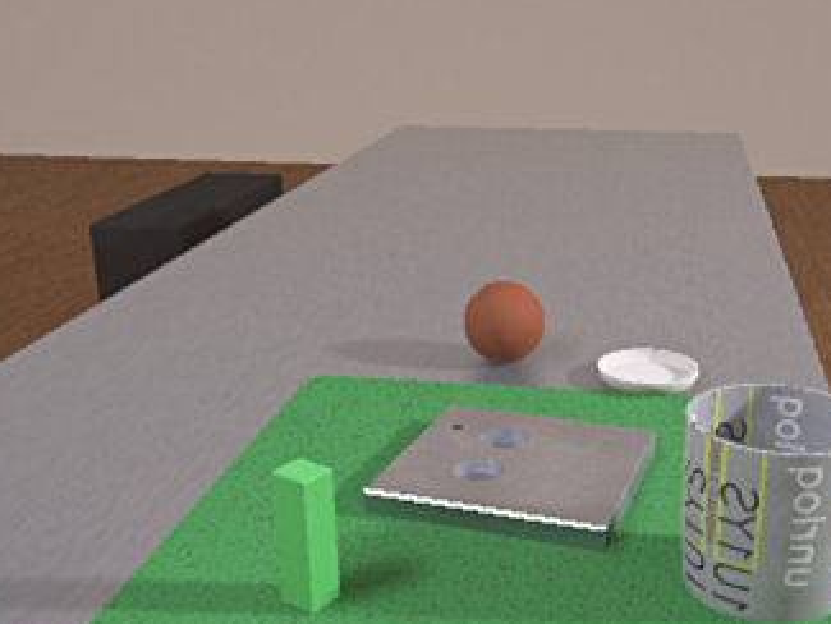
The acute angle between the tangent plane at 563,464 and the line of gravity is 90°.
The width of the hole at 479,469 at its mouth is 2.8 centimetres.
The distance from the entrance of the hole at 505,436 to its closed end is 1.0 centimetres.
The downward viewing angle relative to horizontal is 17°.
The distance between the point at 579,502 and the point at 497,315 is 22.2 centimetres.
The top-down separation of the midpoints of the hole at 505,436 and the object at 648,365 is 15.5 centimetres.
